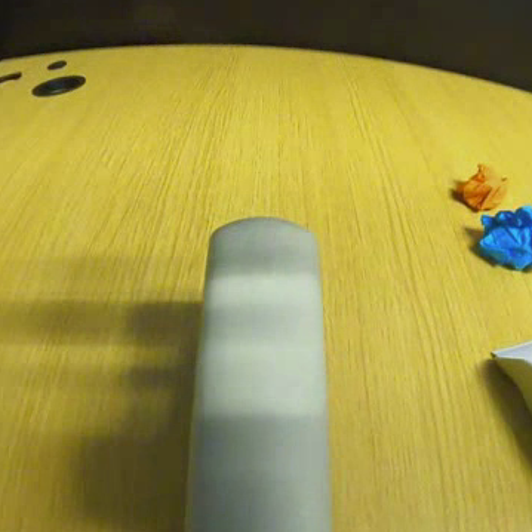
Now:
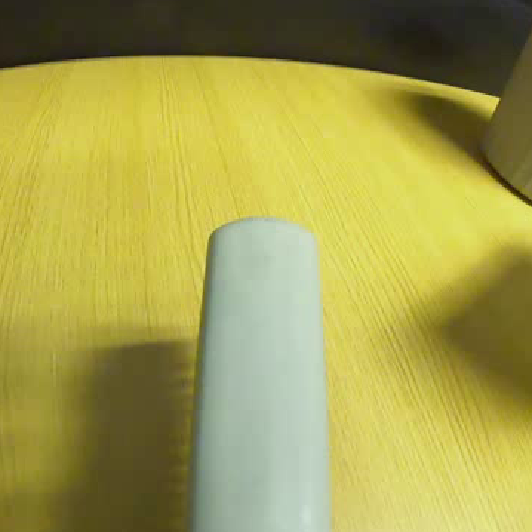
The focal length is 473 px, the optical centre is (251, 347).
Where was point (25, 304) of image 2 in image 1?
hidden
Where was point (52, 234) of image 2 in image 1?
hidden
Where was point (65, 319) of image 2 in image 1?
hidden
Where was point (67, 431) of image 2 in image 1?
hidden
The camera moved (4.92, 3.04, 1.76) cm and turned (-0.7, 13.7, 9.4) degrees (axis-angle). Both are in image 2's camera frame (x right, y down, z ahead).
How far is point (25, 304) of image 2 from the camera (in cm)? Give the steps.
Match in image 1: hidden, so can't triangulate
Depth by eye ≈ 25.6 cm
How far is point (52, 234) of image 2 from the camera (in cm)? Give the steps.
Match in image 1: hidden, so can't triangulate
Depth by eye ≈ 29.1 cm
